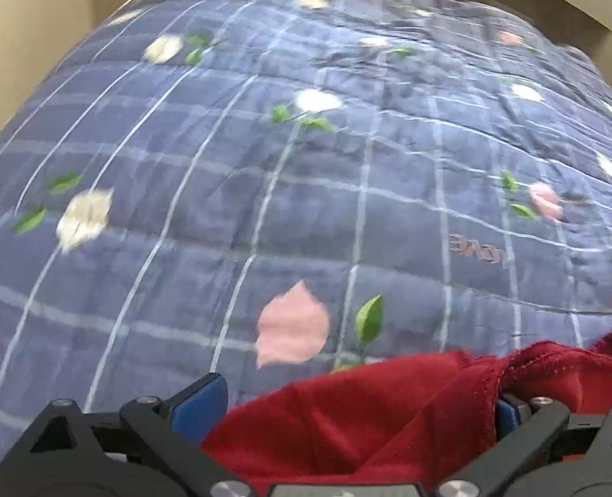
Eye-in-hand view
I'd like to know how much farther the surface at (x=181, y=155) is than the dark red garment at (x=367, y=424) from where the camera is. (Unit: millimetres) 113
Can you measure the dark red garment at (x=367, y=424) to the blue quilt at (x=288, y=183), in millimetres? 183
Please report the distance between the lens and the blue quilt at (x=288, y=183). (Unit: millimetres) 292
Find the distance between the surface at (x=434, y=381) and the surface at (x=325, y=243). (Unit: millimetres) 116
Depth-wise, the surface at (x=531, y=153) or the surface at (x=434, y=381): which comes first? surface at (x=434, y=381)
Tell me which of the surface at (x=456, y=152) and the surface at (x=325, y=243) sits nearer to the lens. surface at (x=325, y=243)
